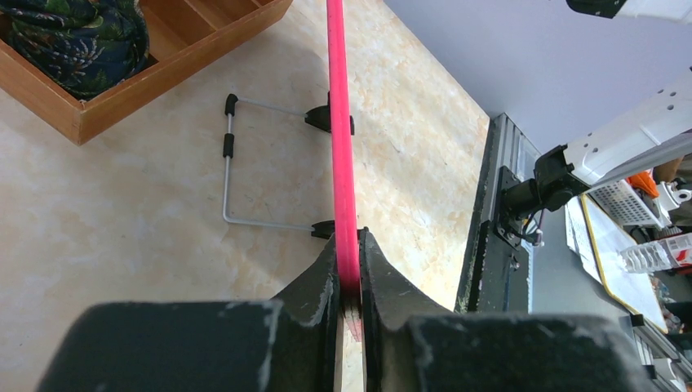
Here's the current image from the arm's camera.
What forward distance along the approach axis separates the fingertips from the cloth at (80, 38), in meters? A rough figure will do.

About 0.18 meters, forward only.

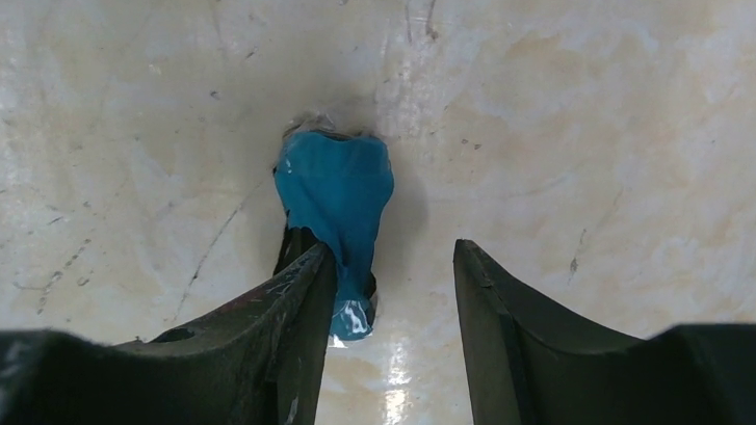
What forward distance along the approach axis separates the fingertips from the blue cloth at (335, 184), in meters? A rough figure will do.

About 0.01 meters, forward only.

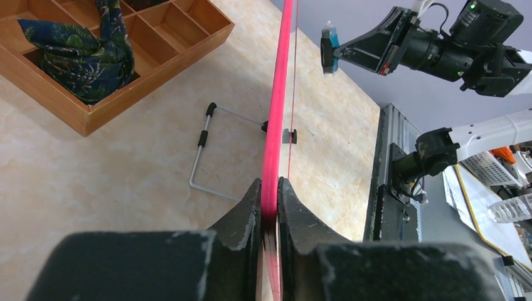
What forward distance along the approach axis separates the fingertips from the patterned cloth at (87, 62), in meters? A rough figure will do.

About 0.18 meters, forward only.

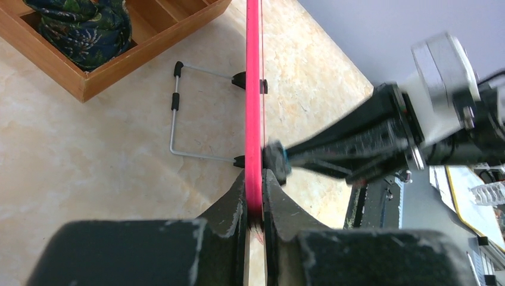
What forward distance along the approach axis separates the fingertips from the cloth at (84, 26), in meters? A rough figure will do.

About 0.19 meters, forward only.

